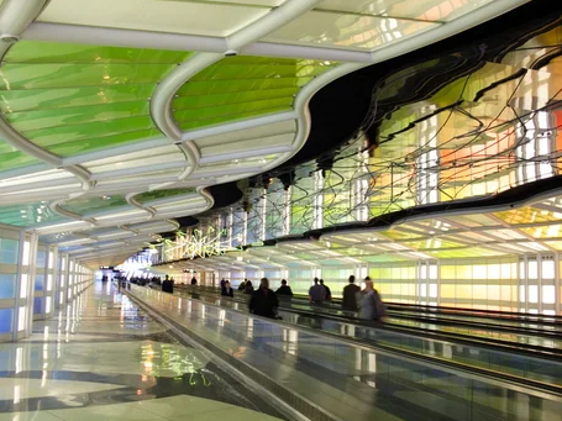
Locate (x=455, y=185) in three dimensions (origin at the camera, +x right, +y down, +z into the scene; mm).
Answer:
(7228, -1025, 25474)

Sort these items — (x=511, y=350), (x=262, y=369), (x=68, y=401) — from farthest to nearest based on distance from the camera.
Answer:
(x=262, y=369) > (x=68, y=401) > (x=511, y=350)

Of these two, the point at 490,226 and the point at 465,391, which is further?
the point at 490,226

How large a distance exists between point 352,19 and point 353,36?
18.9 inches

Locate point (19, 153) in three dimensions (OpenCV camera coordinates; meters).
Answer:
(-4.54, -0.99, 10.99)

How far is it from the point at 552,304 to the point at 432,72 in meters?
15.3

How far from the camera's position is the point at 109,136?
11.2 m

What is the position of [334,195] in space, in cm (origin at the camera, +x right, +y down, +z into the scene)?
(281, -78, 3268)

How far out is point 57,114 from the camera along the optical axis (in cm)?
928

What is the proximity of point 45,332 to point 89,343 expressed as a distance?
451 cm

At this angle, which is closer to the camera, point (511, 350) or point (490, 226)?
point (511, 350)

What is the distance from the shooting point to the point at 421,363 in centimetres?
746

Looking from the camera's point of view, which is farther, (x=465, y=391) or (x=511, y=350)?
(x=511, y=350)

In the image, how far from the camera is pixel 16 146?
9965 millimetres

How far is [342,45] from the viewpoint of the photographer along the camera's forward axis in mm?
7758

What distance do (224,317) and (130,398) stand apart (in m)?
8.58

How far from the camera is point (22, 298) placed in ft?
68.4

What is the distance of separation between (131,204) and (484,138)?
13.3 m

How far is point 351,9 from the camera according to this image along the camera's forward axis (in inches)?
269

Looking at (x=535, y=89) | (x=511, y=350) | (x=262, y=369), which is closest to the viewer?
(x=511, y=350)

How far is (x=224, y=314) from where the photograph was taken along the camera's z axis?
19.1m

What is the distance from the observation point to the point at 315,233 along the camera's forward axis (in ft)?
120

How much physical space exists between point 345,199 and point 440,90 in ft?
56.8
